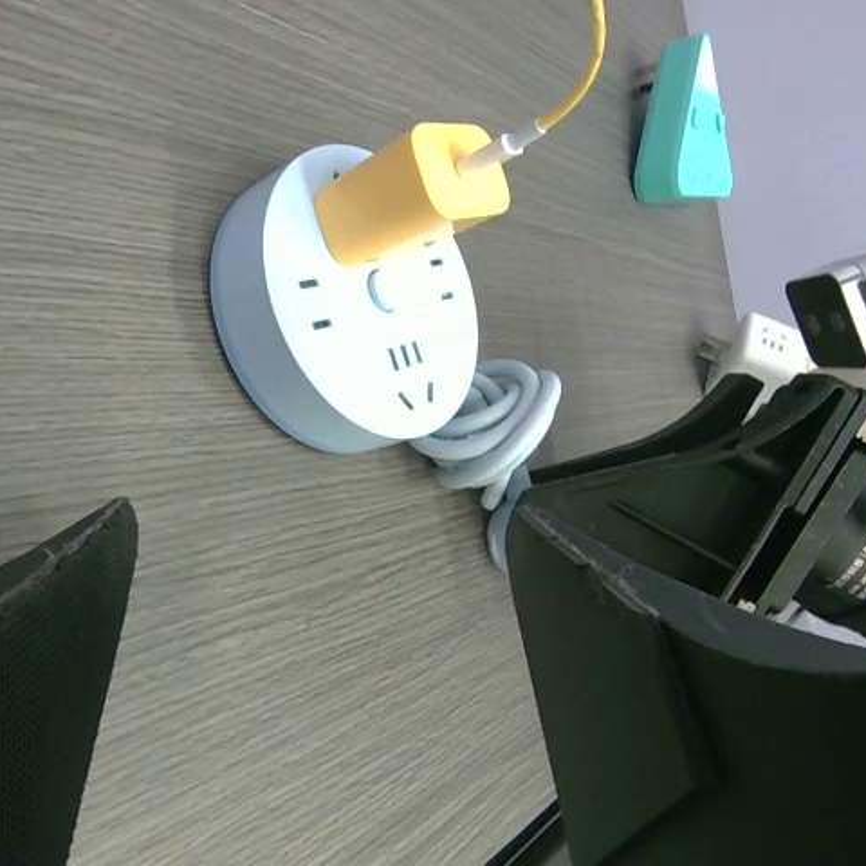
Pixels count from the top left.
Vertically in the image, from the round white socket at [352, 356] to the yellow plug at [405, 197]: up or down? Answer: up
Does the yellow plug at [405, 197] have to be shifted right or left in the frame to come in line with the gripper? Answer: left
Looking at this image, if the gripper moves 20 cm forward, will the fingertips travel beyond the round white socket at [352, 356]? Answer: yep
